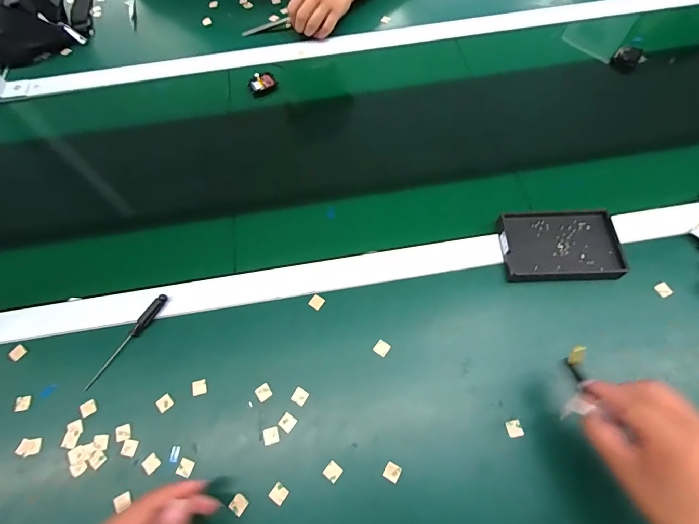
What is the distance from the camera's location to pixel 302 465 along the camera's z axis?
0.399 meters

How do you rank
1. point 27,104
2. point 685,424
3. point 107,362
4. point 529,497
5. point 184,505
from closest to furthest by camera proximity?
point 685,424
point 184,505
point 529,497
point 107,362
point 27,104

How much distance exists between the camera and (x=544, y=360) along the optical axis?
44.1 cm

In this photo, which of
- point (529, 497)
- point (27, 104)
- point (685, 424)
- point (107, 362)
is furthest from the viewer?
point (27, 104)

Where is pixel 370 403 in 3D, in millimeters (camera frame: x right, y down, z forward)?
(23, 158, 420)

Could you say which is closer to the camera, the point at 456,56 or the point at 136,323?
the point at 136,323

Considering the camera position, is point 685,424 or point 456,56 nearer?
point 685,424

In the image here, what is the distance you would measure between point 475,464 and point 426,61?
66.5 centimetres

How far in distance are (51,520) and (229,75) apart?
0.653m

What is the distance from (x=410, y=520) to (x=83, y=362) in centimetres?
41.0

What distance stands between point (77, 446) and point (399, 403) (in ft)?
1.162

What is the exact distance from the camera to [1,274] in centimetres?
54.8

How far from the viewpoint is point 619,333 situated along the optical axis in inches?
17.66

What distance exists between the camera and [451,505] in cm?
37.4

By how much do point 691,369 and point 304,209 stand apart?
1.647 feet

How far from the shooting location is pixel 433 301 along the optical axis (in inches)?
18.60

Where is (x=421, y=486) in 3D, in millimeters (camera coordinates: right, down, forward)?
(73, 228, 382)

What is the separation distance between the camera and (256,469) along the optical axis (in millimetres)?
398

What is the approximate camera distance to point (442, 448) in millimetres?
396

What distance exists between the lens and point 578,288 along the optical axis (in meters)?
0.468

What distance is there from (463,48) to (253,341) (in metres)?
0.635

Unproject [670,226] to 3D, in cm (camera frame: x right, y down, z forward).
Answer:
(41.7, -4.6, 49.1)
